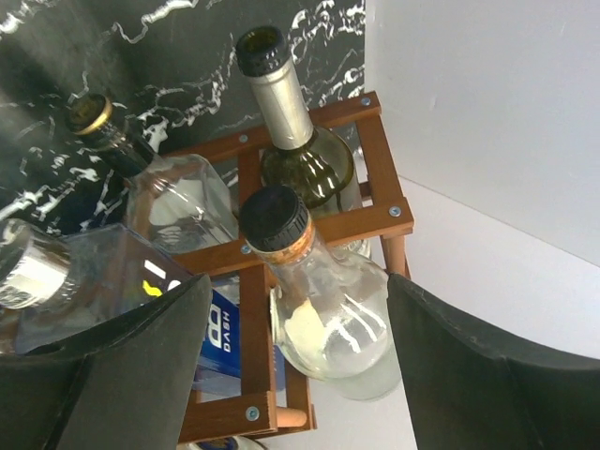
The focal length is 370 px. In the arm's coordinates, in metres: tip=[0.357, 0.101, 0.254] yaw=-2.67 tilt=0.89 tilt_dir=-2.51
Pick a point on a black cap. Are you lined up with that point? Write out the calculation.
Black cap: pixel (274, 216)
Going straight down, the gripper lands at: (267, 258)
Error right in the picture ≈ 0.006 m
Error up in the picture ≈ 0.021 m
Picture right, in the arm's axes = (cos(yaw), sin(yaw)) = (cos(-2.67), sin(-2.67)) = (-0.891, -0.454)
Picture up, in the arm's axes = (-sin(yaw), cos(yaw)) = (0.454, -0.891)
Move = error right * picture right + error up * picture up = 0.006 * (-0.891, -0.454) + 0.021 * (0.454, -0.891) = (0.004, -0.021) m
Target = tip + move = (0.357, 0.101) + (0.004, -0.021) = (0.361, 0.080) m
Length of the move = sqrt(0.004^2 + (-0.021)^2) = 0.021 m
Lined up (within 0.02 m)? 0.021 >= 0.02, so no
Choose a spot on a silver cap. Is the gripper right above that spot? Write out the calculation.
Silver cap: pixel (34, 258)
Going straight down, the gripper lands at: (267, 258)
Error right in the picture ≈ -0.065 m
Error up in the picture ≈ 0.009 m
Picture right, in the arm's axes = (cos(yaw), sin(yaw)) = (cos(-2.67), sin(-2.67)) = (-0.891, -0.454)
Picture up, in the arm's axes = (-sin(yaw), cos(yaw)) = (0.454, -0.891)
Move = error right * picture right + error up * picture up = -0.065 * (-0.891, -0.454) + 0.009 * (0.454, -0.891) = (0.062, 0.021) m
Target = tip + move = (0.357, 0.101) + (0.062, 0.021) = (0.419, 0.122) m
Length of the move = sqrt(0.062^2 + 0.021^2) = 0.065 m
Lined up (within 0.02 m)? 0.065 >= 0.02, so no
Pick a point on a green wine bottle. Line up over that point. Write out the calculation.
Green wine bottle: pixel (309, 159)
Going straight down, the gripper lands at: (267, 258)
Error right in the picture ≈ 0.099 m
Error up in the picture ≈ -0.019 m, ignoring height (the point only appears above the landing spot because of the viewpoint)
Picture right, in the arm's axes = (cos(yaw), sin(yaw)) = (cos(-2.67), sin(-2.67)) = (-0.891, -0.454)
Picture up, in the arm's axes = (-sin(yaw), cos(yaw)) = (0.454, -0.891)
Move = error right * picture right + error up * picture up = 0.099 * (-0.891, -0.454) + (-0.019) * (0.454, -0.891) = (-0.097, -0.028) m
Target = tip + move = (0.357, 0.101) + (-0.097, -0.028) = (0.260, 0.073) m
Length of the move = sqrt((-0.097)^2 + (-0.028)^2) = 0.101 m
Already lined up (within 0.02 m)? 0.101 >= 0.02, so no
